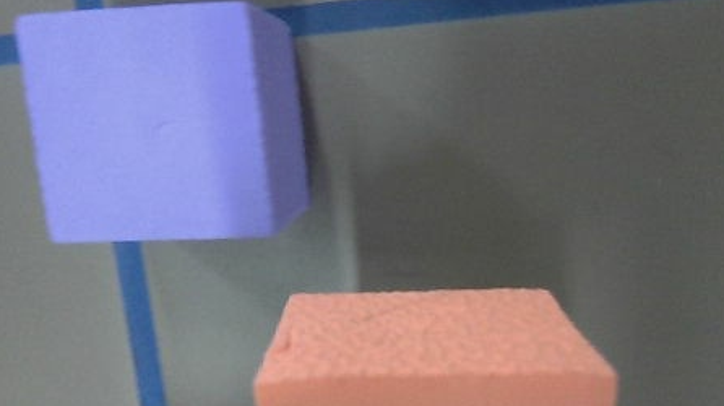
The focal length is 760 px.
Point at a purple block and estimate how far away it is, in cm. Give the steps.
Position in the image: (164, 106)
Opposite edges: (154, 7), (171, 237)
Span in pixels = √((171 - 154)² + (237 - 7)²) = 231 px
Actual span ≈ 5.7 cm
Distance from the camera = focal length · actual span / span in pixels = 760 · 5.7 / 231 = 18.8 cm
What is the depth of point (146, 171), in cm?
19.4
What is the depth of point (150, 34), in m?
0.188
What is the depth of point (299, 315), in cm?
15.3
